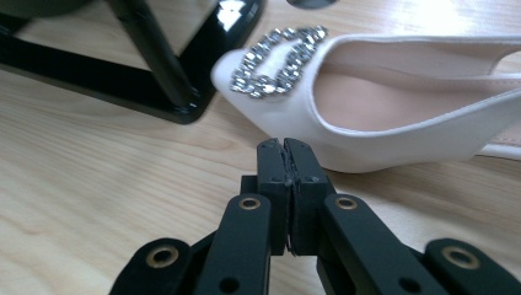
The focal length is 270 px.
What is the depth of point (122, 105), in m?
0.195
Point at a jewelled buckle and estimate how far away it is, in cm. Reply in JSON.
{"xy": [253, 84], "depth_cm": 14.0}
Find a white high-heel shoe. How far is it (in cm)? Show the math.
Location: (391, 101)
Opposite edges: (366, 36), (366, 171)
Span in pixels = 171 − 36 = 135 px
Actual span ≈ 7.5 cm
Depth = focal length × actual span ÷ span in pixels = 270 × 7.5 ÷ 135 = 15.0 cm
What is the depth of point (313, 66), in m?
0.129
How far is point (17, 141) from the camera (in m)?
0.195
